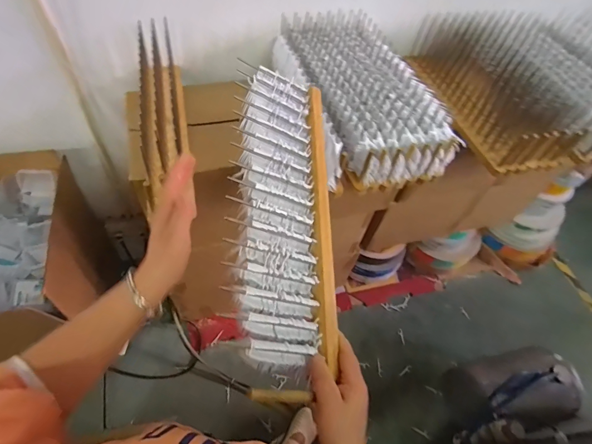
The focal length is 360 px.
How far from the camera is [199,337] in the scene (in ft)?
4.535

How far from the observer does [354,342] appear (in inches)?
58.13

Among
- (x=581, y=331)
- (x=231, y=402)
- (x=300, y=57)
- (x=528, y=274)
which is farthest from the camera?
(x=528, y=274)

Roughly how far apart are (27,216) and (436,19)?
1.291 metres

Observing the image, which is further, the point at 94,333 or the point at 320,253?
the point at 320,253

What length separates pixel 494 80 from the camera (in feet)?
3.055

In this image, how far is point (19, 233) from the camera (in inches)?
35.78

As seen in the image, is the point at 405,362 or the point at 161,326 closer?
the point at 161,326

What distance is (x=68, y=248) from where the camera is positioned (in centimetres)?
87.8

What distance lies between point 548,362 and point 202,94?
1.386 metres

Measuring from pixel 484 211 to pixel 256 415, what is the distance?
1226 millimetres

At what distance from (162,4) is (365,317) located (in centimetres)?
131.0

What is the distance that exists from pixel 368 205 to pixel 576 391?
898 mm

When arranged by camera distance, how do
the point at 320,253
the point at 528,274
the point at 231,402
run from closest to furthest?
the point at 320,253, the point at 231,402, the point at 528,274

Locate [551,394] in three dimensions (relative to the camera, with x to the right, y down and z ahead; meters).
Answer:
(0.862, 0.584, 1.263)

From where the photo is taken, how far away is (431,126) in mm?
743

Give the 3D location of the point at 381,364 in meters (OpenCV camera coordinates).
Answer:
(0.340, 0.568, 1.451)

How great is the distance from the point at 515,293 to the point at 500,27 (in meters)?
1.219

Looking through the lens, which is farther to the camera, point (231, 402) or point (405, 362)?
point (405, 362)

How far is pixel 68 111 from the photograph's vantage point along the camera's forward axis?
3.151 feet

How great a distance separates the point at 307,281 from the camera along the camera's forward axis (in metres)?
0.442

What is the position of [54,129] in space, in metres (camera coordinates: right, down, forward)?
(-0.693, -0.266, 0.984)

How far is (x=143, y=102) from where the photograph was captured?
637 mm
